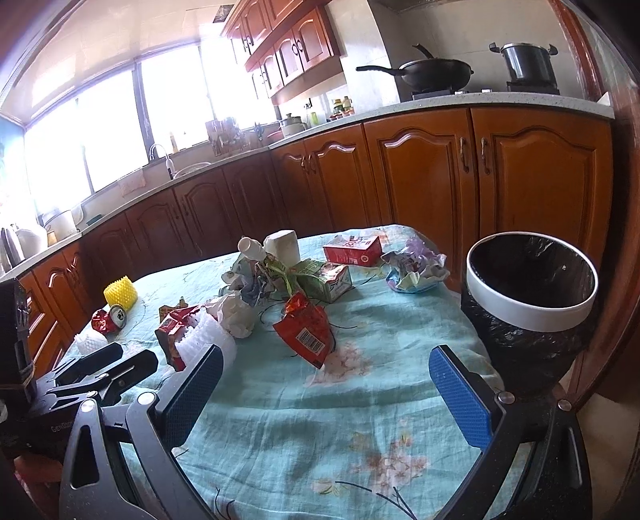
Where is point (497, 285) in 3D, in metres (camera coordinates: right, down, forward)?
(0.278, 0.018, 0.327)

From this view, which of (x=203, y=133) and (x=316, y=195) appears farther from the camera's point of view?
(x=203, y=133)

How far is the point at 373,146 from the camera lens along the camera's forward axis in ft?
2.88

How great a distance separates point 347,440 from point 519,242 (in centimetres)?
37.8

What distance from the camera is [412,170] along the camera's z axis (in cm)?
79.9

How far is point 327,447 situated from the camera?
0.15 m

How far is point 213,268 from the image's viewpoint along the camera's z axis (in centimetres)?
52.6

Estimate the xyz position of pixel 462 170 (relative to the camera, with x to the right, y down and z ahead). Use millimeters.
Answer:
(433, -327, 641)

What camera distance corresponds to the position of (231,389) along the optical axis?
0.22 m

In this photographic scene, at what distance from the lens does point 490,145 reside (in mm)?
523

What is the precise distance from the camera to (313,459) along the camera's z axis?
5.70 inches

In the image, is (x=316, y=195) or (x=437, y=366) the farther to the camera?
(x=316, y=195)

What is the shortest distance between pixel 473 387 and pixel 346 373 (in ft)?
0.51

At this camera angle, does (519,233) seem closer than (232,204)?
Yes

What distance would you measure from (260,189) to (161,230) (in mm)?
723

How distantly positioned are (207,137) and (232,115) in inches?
12.94

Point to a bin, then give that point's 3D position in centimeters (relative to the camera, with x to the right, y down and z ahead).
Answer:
(532, 308), at (20.3, 3.4, 17.6)

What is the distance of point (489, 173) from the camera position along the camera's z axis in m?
0.57
